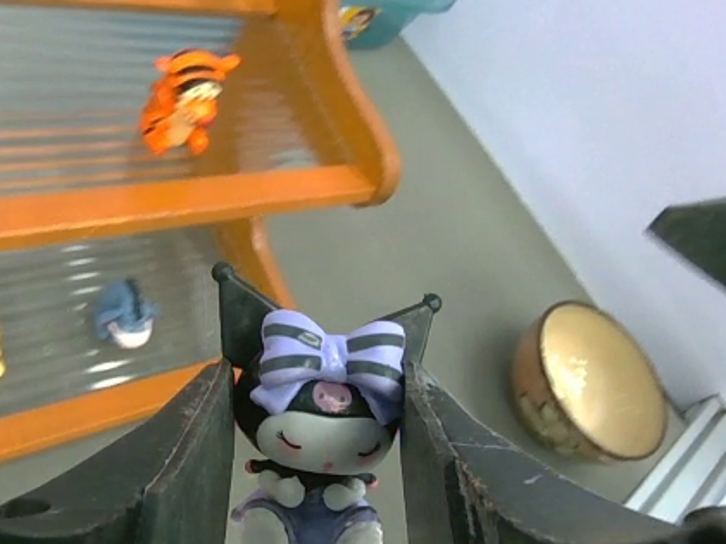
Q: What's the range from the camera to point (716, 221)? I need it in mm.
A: around 275 millimetres
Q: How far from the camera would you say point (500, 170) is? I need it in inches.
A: around 28 inches
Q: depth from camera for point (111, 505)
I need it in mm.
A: around 73 millimetres
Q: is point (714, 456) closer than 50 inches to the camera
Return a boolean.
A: true
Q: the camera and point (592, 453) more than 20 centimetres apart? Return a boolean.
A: true
